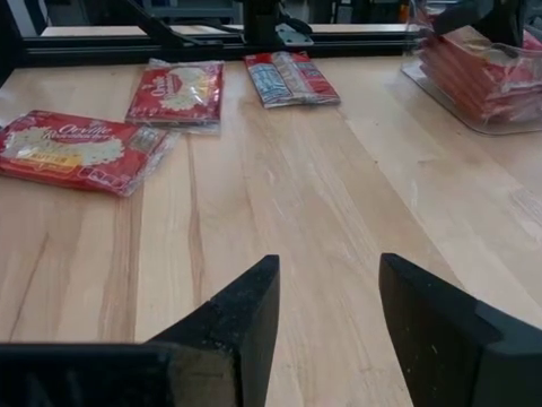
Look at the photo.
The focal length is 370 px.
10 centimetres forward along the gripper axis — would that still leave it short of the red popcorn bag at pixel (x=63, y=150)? Yep
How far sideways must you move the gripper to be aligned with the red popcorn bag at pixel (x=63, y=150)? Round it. 23 centimetres left
